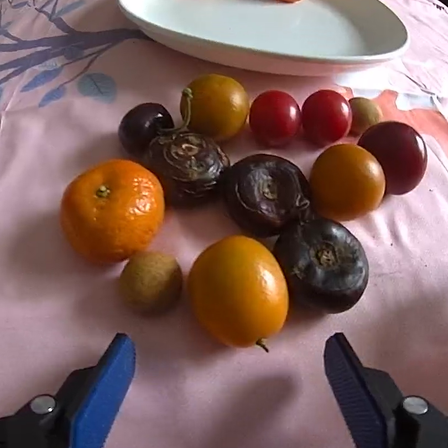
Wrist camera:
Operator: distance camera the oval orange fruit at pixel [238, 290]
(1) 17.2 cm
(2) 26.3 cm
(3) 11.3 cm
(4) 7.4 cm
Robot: 3
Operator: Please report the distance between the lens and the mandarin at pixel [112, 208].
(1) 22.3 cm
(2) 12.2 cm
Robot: 2
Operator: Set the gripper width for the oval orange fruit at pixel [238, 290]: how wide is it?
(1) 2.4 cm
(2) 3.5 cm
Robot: 2
